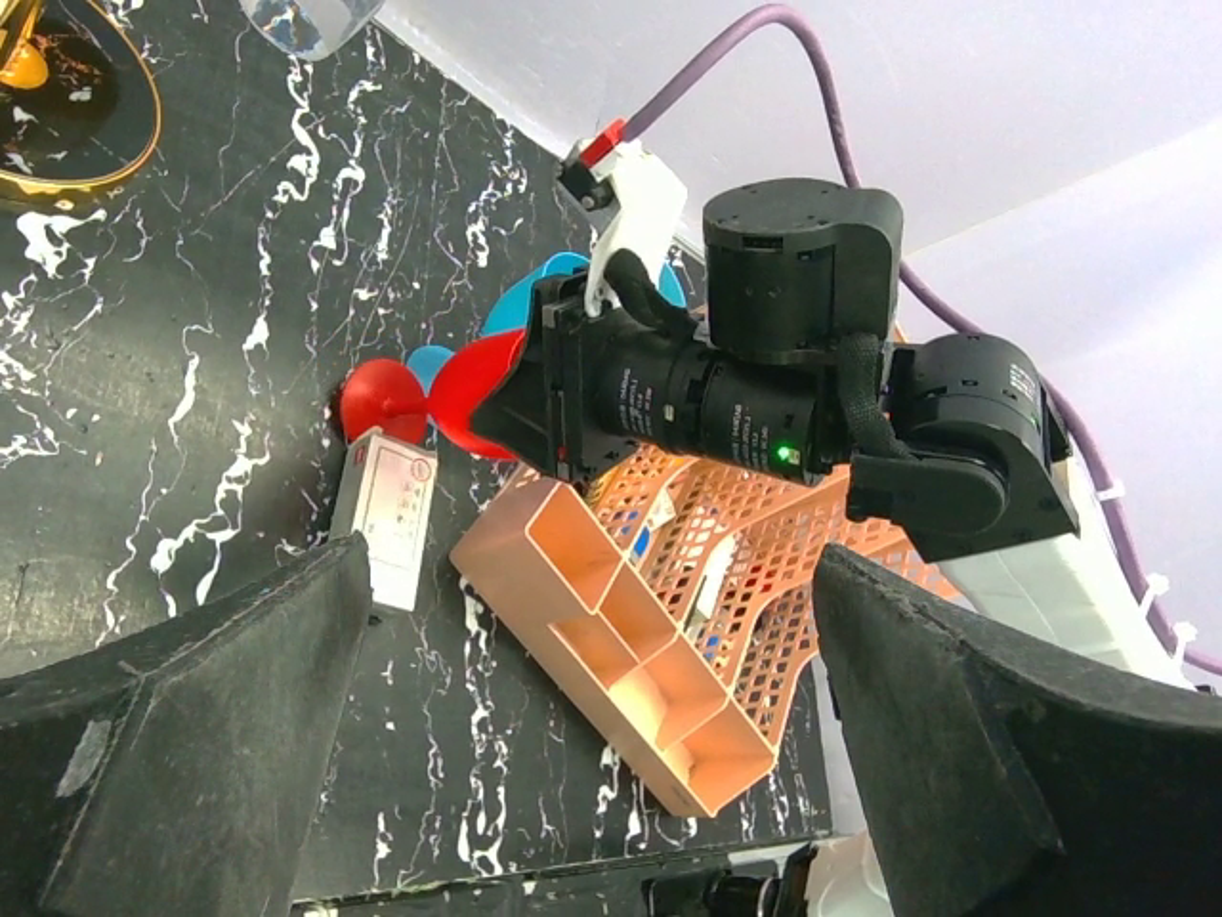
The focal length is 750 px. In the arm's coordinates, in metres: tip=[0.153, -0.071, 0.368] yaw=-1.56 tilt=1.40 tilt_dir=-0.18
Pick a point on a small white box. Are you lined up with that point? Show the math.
Small white box: at (384, 501)
Going straight down, the gripper lands at: (65, 704)
Offset right in the picture ~ 0.139 m
Offset up in the picture ~ 0.142 m
Picture right, in the arm's axes = (cos(yaw), sin(yaw)) = (cos(-1.56), sin(-1.56)) = (0.011, -1.000)
Picture up, in the arm's axes = (-sin(yaw), cos(yaw)) = (1.000, 0.011)
Move = offset right * picture right + offset up * picture up = 0.139 * (0.011, -1.000) + 0.142 * (1.000, 0.011) = (0.144, -0.137) m
Target = tip + move = (0.153, -0.071) + (0.144, -0.137) = (0.297, -0.208) m
Length of the move = sqrt(0.144**2 + (-0.137)**2) = 0.199 m
Lined up (within 0.02 m)? 0.199 >= 0.02, so no
